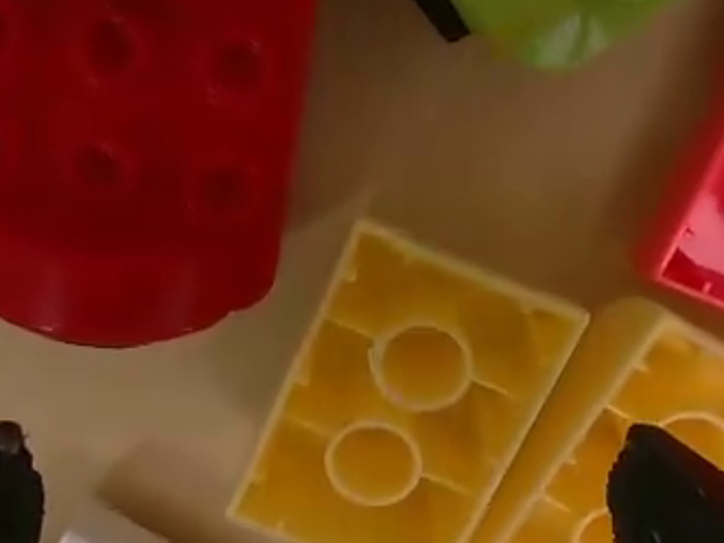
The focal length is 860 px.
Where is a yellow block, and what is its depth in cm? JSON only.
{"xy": [431, 362], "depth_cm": 11.5}
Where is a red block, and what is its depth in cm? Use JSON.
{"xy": [31, 77], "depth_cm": 10.4}
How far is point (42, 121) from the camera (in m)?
0.105
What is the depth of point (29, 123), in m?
0.106
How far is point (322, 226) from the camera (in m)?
0.134
